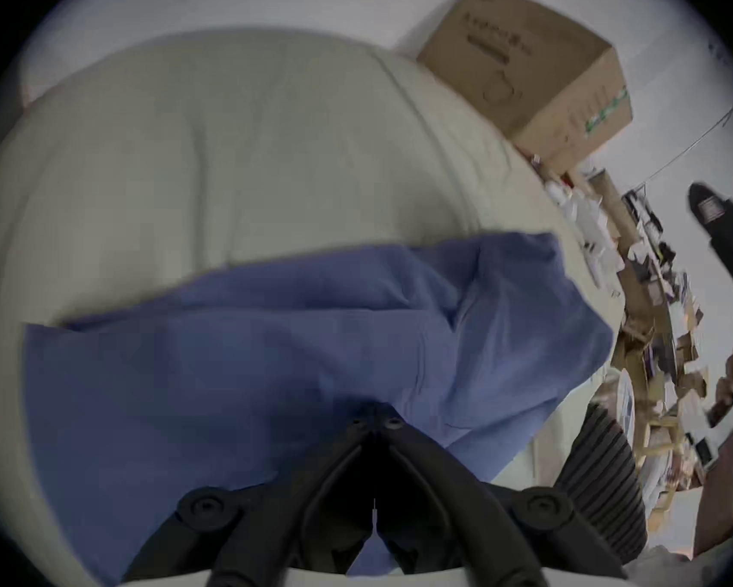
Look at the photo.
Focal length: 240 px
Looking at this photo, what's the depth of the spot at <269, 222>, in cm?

13.7 cm.

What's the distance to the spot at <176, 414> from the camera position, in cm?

8.0 cm.

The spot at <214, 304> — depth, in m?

0.108 m.

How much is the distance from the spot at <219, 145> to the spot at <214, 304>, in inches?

5.3 in.

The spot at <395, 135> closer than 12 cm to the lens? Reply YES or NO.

NO.

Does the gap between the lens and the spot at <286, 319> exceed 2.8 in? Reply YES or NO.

YES.

